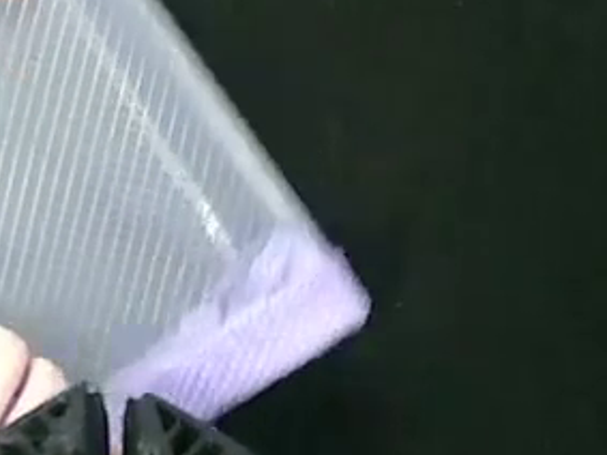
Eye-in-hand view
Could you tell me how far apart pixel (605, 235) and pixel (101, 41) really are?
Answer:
From pixel (605, 235) to pixel (101, 41) it is 9.7 centimeters.
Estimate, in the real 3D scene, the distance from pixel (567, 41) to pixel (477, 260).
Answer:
The distance of pixel (567, 41) from pixel (477, 260) is about 4.5 centimeters.
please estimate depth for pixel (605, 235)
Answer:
The scene depth at pixel (605, 235) is 18.5 centimeters.
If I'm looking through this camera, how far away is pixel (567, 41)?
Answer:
The camera is separated from pixel (567, 41) by 18.9 centimeters.
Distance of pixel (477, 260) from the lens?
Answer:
From the lens, pixel (477, 260) is about 17.8 centimeters away.
